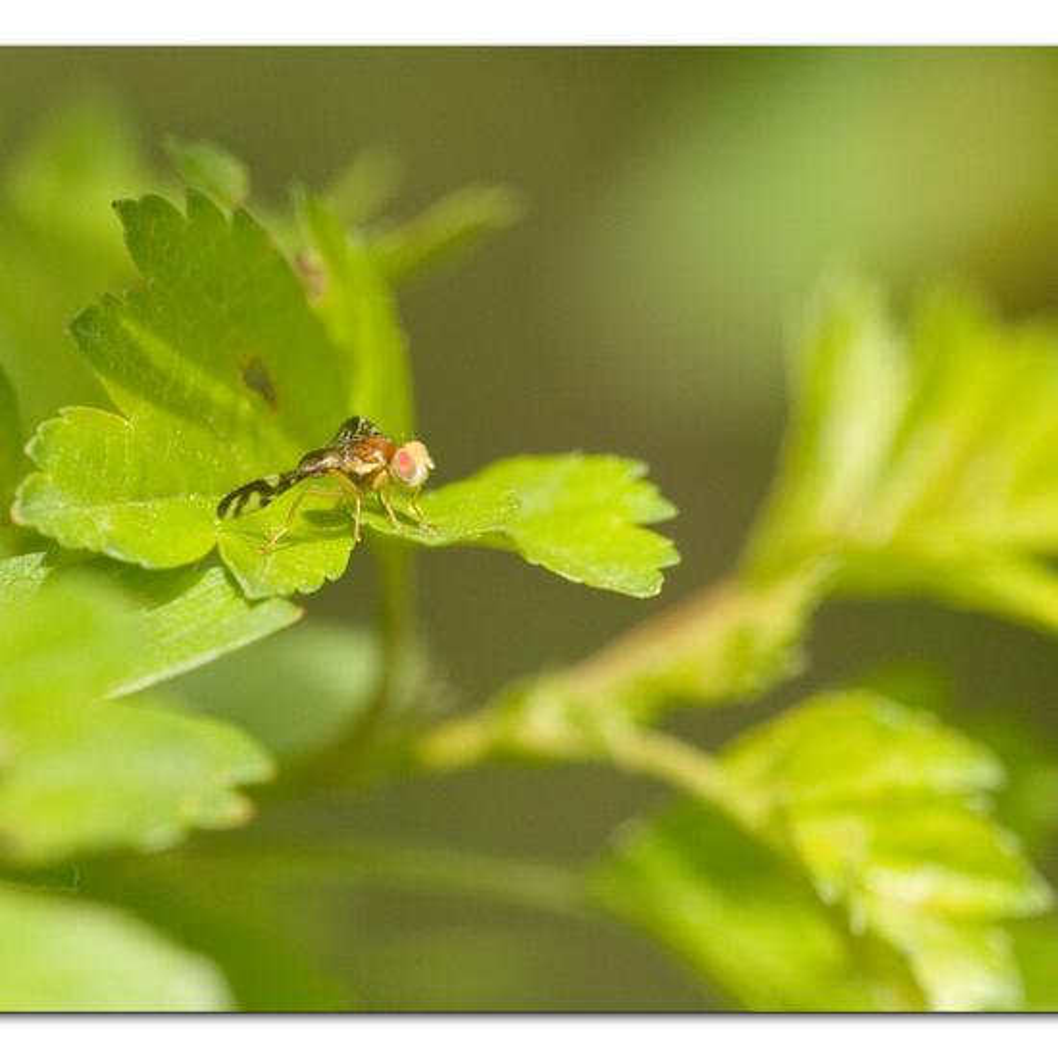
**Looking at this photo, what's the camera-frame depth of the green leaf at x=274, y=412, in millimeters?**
It's 72 mm away.

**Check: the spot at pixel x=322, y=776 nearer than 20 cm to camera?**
Yes

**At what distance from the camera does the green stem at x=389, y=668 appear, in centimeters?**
I'd estimate 8.0 cm.

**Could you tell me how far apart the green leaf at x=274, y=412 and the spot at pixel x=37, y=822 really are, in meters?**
Somewhere around 0.021 m.

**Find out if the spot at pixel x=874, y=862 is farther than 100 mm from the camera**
No

